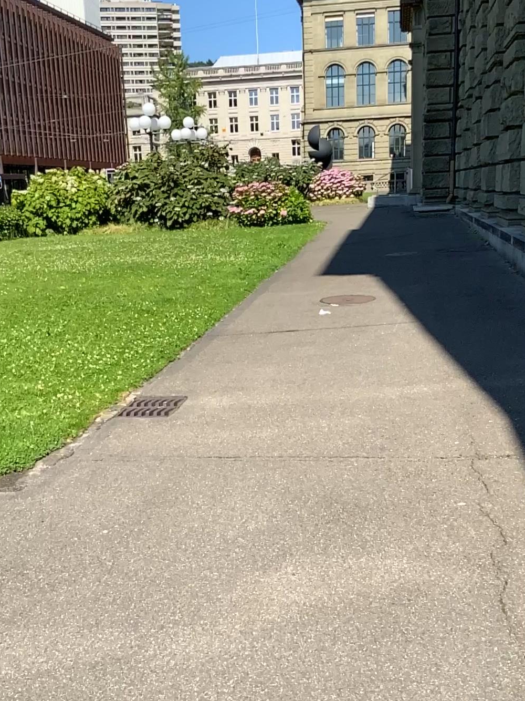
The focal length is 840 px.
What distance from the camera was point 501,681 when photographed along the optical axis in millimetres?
2433

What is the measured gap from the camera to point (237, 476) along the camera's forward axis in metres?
4.25

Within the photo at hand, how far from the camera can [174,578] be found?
3.20 metres

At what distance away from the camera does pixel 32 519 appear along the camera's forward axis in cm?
385

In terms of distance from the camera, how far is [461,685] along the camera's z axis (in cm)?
242

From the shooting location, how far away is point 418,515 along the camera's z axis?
366 centimetres

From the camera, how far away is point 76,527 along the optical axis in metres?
3.74

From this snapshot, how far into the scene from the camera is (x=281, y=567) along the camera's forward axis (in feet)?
10.7

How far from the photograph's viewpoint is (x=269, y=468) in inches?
170

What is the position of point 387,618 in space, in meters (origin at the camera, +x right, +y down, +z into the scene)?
(0.42, 0.91, 2.82)
